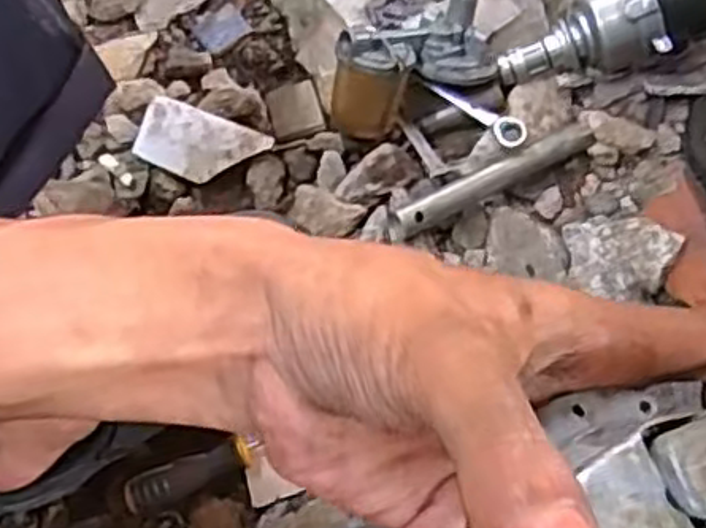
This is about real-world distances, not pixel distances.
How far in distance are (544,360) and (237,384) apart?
0.262 feet

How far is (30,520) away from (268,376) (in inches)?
18.74

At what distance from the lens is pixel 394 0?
75.7 cm

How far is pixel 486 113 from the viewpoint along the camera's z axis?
71.1cm

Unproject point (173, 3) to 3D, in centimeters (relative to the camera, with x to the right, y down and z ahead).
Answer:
(-14.6, -21.2, 77.7)

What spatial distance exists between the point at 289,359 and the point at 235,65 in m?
0.57

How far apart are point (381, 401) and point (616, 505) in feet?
0.17

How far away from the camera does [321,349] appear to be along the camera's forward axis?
0.22 metres

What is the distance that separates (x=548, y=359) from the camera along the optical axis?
0.23 m

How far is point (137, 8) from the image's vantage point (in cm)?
76.8

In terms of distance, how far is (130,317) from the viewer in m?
0.26

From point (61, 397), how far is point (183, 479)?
377mm

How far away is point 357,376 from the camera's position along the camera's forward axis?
213mm

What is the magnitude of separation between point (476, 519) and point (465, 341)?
0.127ft

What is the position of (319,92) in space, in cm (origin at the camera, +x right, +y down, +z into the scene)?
(-2.6, -13.4, 74.6)

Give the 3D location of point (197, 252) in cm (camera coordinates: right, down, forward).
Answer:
(-4.1, -0.3, 25.6)

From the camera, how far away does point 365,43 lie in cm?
66.4

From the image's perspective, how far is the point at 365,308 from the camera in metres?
0.21
